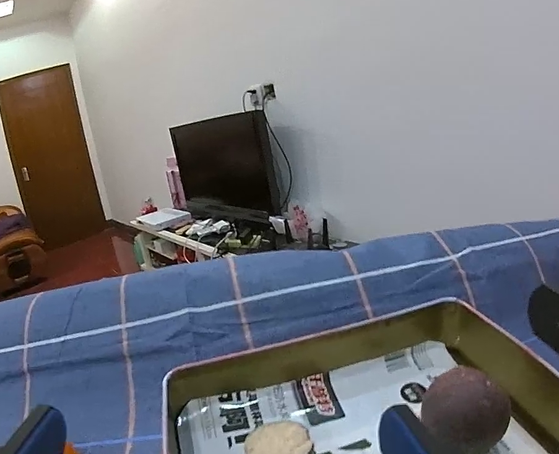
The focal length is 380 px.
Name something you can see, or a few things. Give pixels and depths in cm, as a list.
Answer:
- dark purple round fruit (466, 412): 14.7 cm
- pink-rimmed metal tin (293, 365): 22.2 cm

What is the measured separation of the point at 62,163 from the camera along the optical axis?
369.9 centimetres

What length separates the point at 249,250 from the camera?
4.762 ft

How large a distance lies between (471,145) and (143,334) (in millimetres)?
1059

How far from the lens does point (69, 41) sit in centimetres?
356.5

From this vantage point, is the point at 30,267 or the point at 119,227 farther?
the point at 119,227

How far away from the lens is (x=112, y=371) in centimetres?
23.8

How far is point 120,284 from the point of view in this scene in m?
0.285

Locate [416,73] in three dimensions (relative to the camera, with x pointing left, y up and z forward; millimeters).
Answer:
(-436, 491, 1072)

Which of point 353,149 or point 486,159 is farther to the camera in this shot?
point 353,149

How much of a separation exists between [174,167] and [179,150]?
28.6cm

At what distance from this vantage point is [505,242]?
0.302 meters

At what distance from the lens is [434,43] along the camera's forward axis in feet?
3.243

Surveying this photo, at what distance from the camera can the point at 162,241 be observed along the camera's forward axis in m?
2.064

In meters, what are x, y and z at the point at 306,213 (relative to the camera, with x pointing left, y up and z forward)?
(-0.112, 0.060, 1.598)

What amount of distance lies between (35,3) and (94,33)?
0.921m

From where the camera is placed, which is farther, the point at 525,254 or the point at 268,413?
the point at 525,254

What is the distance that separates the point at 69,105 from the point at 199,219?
9.500 feet
